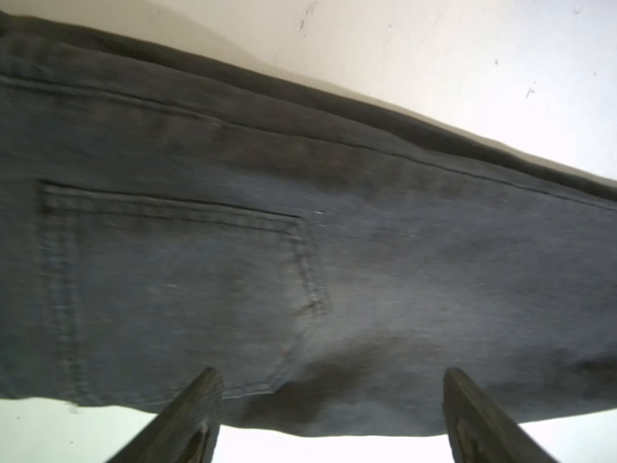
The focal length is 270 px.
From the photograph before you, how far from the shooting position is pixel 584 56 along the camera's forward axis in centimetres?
14.0

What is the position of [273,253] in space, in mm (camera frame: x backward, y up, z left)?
(-147, -11, 18)

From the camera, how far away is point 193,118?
0.423ft

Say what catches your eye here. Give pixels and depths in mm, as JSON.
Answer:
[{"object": "stitched back pocket", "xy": [176, 292], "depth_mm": 147}]

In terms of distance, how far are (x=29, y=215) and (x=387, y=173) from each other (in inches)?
6.44

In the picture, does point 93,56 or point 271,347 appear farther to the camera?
point 271,347

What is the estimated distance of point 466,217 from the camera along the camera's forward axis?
14.6 cm

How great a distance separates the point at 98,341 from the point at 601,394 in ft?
1.191

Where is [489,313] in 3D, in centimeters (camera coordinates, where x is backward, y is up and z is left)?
(-17.1, -5.3, -12.4)

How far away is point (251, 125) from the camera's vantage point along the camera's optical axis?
13.1cm

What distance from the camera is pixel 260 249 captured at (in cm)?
14.6

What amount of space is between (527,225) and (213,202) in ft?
0.602

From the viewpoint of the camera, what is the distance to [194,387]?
0.084 meters

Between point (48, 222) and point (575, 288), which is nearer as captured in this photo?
point (48, 222)

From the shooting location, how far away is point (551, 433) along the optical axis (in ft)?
0.799

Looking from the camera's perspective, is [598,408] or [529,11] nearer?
[529,11]

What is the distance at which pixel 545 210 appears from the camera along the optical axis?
15.0 centimetres
